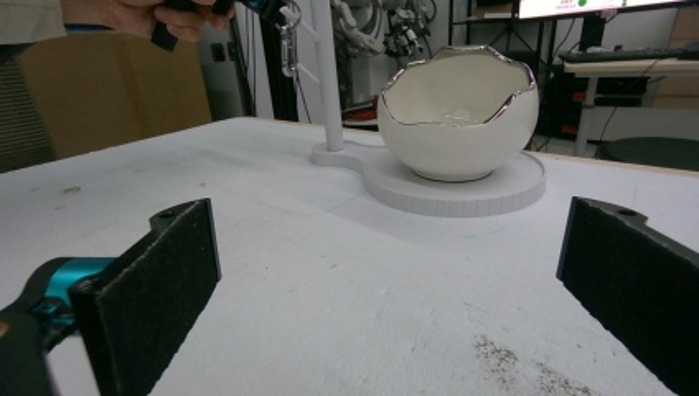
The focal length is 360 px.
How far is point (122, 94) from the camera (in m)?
1.75
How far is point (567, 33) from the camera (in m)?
2.55
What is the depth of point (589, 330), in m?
0.17
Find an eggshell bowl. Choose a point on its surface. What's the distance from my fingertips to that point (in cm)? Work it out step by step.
Where the fingertips would meet: pixel (377, 218), depth ≈ 11.2 cm
Eggshell bowl: pixel (459, 101), depth ≈ 34.8 cm
Ahead = object depth − fingertip depth = 34.8 − 11.2 = 23.6 cm
Right of the fingertips ≈ 9.8 cm
Down from the fingertips ≈ -10.0 cm
Straight-line distance = √(ahead² + right² + down²) = √(23.6² + 9.8² + (-10.0)²) = 27.4 cm
